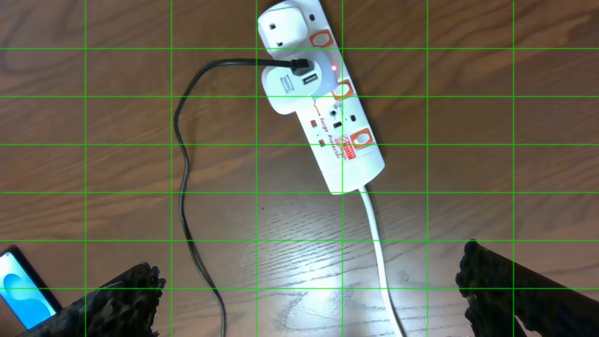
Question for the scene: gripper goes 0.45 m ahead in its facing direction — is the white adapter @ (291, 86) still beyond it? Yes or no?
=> no
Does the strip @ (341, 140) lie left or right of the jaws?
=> right
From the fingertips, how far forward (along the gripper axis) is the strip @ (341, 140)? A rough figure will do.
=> approx. 0.23 m
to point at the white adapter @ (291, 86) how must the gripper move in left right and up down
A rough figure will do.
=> left 0.01 m / up 0.02 m
